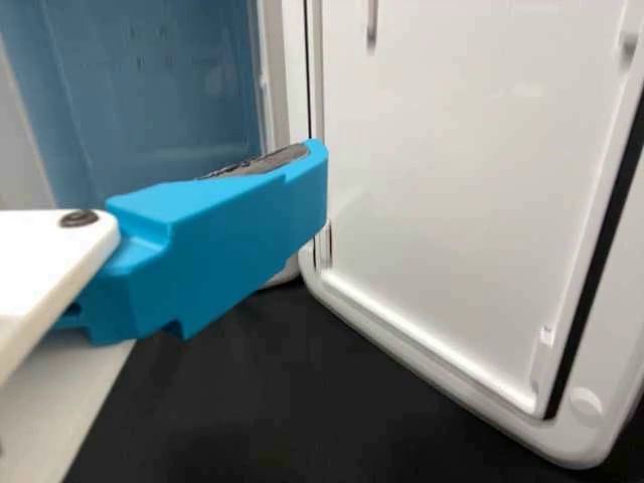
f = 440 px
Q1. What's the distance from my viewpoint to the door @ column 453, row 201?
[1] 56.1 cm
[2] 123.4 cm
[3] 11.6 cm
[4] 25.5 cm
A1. 4

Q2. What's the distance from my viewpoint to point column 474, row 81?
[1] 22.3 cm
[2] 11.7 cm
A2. 1

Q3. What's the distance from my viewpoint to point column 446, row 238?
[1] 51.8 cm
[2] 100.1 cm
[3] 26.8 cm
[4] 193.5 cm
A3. 3

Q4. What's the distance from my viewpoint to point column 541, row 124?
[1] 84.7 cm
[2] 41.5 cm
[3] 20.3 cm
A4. 3

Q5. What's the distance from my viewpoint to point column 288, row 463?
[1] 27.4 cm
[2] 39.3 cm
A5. 1

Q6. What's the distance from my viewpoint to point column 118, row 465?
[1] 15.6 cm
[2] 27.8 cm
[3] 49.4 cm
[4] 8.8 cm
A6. 2

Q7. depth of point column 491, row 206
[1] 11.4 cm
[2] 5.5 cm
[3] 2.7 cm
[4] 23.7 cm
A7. 4

